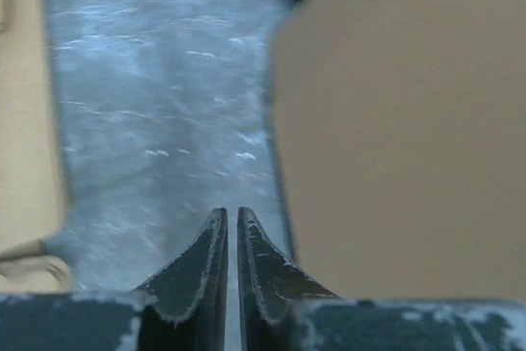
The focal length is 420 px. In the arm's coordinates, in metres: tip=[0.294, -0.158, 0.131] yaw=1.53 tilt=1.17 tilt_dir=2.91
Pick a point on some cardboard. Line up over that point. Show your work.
Cardboard: pixel (511, 79)
Where the gripper would land: (154, 241)
Offset right in the picture ≈ 0.080 m
Offset up in the picture ≈ 0.043 m
Picture right, in the arm's axes = (cos(yaw), sin(yaw)) = (cos(1.53), sin(1.53)) = (0.041, 0.999)
Picture up, in the arm's axes = (-sin(yaw), cos(yaw)) = (-0.999, 0.041)
Move = offset right × picture right + offset up × picture up = 0.080 × (0.041, 0.999) + 0.043 × (-0.999, 0.041) = (-0.040, 0.082) m
New position = tip + move = (0.294, -0.158) + (-0.040, 0.082) = (0.254, -0.076) m
Distance to move = √((-0.040)² + 0.082²) = 0.091 m
Already lined up (within 0.02 m)? 0.091 ≥ 0.02, so no
